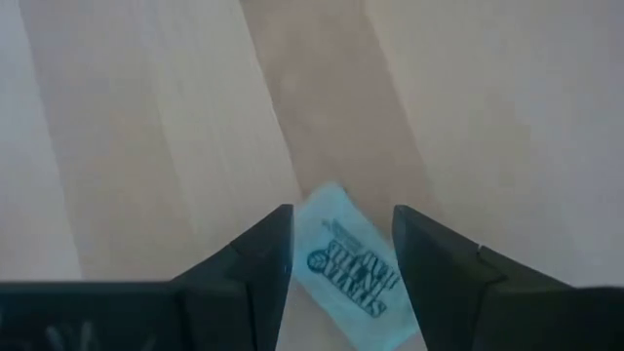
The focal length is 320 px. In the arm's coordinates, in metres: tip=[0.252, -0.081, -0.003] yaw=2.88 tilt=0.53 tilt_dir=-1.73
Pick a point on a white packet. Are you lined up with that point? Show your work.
White packet: pixel (350, 257)
Where the gripper would land: (341, 228)
Offset right in the picture ≈ 0.003 m
Offset up in the picture ≈ -0.012 m
Picture right, in the arm's axes = (cos(yaw), sin(yaw)) = (cos(2.88), sin(2.88)) = (-0.966, 0.259)
Picture up, in the arm's axes = (-sin(yaw), cos(yaw)) = (-0.259, -0.966)
Move = offset right × picture right + offset up × picture up = 0.003 × (-0.966, 0.259) + (-0.012) × (-0.259, -0.966) = (0.000, 0.012) m
New position = tip + move = (0.252, -0.081) + (0.000, 0.012) = (0.252, -0.069) m
Distance to move = √(0.000² + 0.012²) = 0.012 m
Lined up (within 0.02 m)? 0.012 < 0.02, so yes
